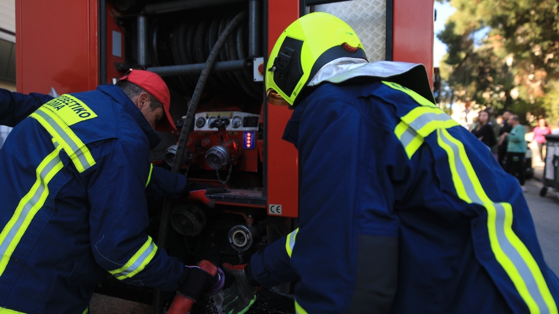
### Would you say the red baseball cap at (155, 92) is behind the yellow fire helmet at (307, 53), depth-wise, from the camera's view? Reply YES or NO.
YES.

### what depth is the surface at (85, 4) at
191.5 centimeters.

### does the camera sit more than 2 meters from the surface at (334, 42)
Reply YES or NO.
NO.

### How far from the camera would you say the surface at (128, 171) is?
127.4 centimeters.

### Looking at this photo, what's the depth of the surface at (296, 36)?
117.2 centimeters.

